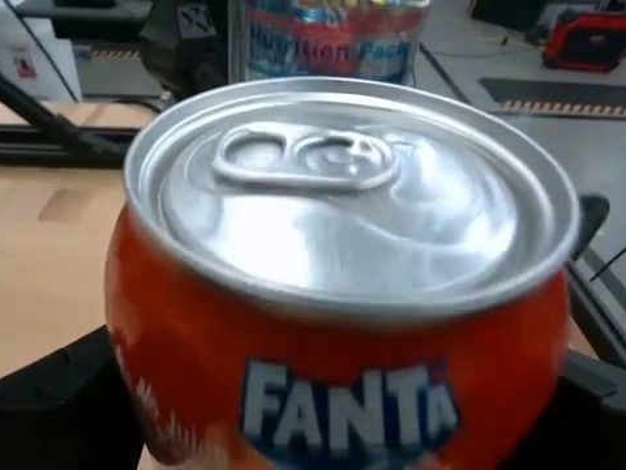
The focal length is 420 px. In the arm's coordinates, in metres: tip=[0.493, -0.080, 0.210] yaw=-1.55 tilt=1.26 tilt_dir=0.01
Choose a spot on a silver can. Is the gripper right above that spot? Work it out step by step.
Silver can: at (342, 193)
Going straight down, the gripper lands at: (282, 440)
Error right in the image: about -0.001 m
Error up in the image: about -0.023 m (measured parallel to the ground, though from here the point appears above the landing spot)
Image right, in the arm's axes = (cos(yaw), sin(yaw)) = (cos(-1.55), sin(-1.55)) = (0.021, -1.000)
Image up, in the arm's axes = (-sin(yaw), cos(yaw)) = (1.000, 0.021)
Move = error right * image right + error up * image up = -0.001 * (0.021, -1.000) + (-0.023) * (1.000, 0.021) = (-0.023, 0.001) m
Target = tip + move = (0.493, -0.080) + (-0.023, 0.001) = (0.470, -0.079) m
Distance to move = sqrt((-0.023)^2 + 0.001^2) = 0.023 m
Lined up (within 0.02 m)? 0.023 >= 0.02, so no
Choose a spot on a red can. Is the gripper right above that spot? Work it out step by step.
Red can: at (374, 379)
Going straight down, the gripper lands at: (282, 440)
Error right in the image: about 0.000 m
Error up in the image: about -0.048 m (measured parallel to the ground, though from here the point appears above the landing spot)
Image right, in the arm's axes = (cos(yaw), sin(yaw)) = (cos(-1.55), sin(-1.55)) = (0.021, -1.000)
Image up, in the arm's axes = (-sin(yaw), cos(yaw)) = (1.000, 0.021)
Move = error right * image right + error up * image up = 0.000 * (0.021, -1.000) + (-0.048) * (1.000, 0.021) = (-0.048, -0.001) m
Target = tip + move = (0.493, -0.080) + (-0.048, -0.001) = (0.445, -0.081) m
Distance to move = sqrt((-0.048)^2 + (-0.001)^2) = 0.048 m
Lined up (within 0.02 m)? 0.048 >= 0.02, so no
